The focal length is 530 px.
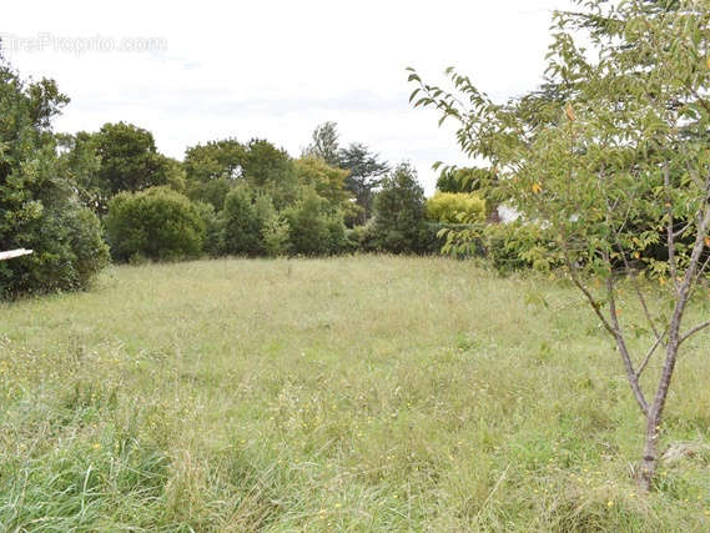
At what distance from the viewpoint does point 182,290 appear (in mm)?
10712

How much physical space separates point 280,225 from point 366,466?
17.5 meters

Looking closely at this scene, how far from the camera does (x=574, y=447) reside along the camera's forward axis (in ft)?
12.3

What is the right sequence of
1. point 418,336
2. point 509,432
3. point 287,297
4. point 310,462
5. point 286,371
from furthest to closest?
point 287,297 → point 418,336 → point 286,371 → point 509,432 → point 310,462

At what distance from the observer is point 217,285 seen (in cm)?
1134

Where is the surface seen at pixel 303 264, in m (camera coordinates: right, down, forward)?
(-1.59, -0.08, 16.37)

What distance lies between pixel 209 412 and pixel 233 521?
1706 mm

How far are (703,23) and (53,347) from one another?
650cm

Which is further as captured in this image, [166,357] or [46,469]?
[166,357]

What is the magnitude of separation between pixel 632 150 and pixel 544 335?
14.3 ft

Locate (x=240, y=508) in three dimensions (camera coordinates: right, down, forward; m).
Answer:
(-0.58, 1.22, 2.65)

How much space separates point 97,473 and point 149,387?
2.05 m

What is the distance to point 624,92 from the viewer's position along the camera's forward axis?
3.43 metres

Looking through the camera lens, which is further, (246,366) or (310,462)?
(246,366)

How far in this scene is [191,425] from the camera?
3.47m

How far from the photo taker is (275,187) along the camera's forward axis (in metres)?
32.1

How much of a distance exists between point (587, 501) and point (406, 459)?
1.20m

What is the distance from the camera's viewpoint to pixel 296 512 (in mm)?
2703

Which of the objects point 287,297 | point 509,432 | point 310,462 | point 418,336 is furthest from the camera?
point 287,297

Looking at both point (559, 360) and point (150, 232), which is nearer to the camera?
point (559, 360)

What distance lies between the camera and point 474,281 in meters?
11.5

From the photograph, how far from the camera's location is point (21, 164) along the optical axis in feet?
32.4

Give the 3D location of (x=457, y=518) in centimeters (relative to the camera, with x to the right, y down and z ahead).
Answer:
(52, 128, 270)
